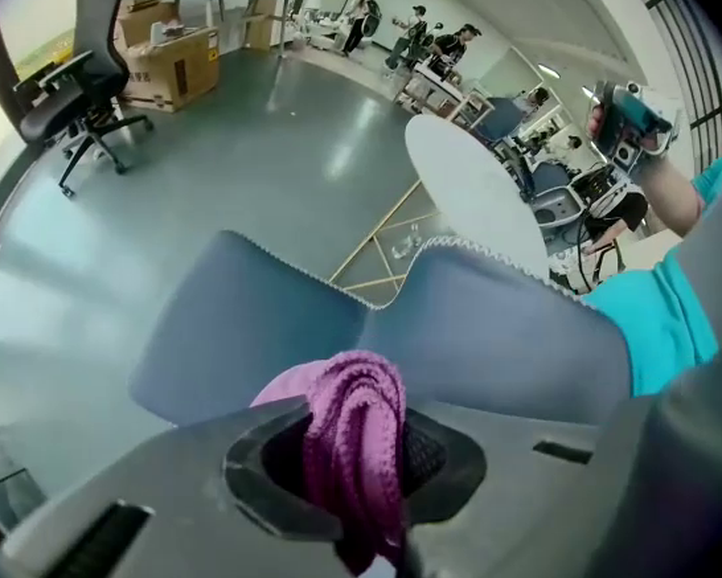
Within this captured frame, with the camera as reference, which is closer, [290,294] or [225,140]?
[290,294]

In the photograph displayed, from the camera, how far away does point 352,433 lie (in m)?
0.078

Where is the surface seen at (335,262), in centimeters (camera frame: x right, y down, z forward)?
(-12.5, -13.0, 96.6)

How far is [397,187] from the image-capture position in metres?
1.326

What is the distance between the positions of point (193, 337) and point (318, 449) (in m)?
0.335

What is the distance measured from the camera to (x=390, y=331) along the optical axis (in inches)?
14.62

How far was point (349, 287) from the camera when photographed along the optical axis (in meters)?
0.946

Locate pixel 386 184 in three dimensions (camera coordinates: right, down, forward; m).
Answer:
(0.182, -0.716, 1.285)

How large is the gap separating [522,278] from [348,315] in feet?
1.025

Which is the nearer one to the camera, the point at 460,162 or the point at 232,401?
the point at 232,401

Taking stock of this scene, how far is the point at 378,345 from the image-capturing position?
378 millimetres

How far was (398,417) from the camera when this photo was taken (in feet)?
0.261

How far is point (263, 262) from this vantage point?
36.7cm

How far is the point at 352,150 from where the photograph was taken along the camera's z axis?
125.3cm

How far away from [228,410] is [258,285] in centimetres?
23.6

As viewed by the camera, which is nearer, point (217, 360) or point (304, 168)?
point (217, 360)

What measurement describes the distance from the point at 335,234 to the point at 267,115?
1034 millimetres

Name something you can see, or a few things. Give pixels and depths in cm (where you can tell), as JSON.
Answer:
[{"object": "black office chair", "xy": [85, 61]}, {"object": "purple cloth", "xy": [356, 419], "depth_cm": 7.9}]
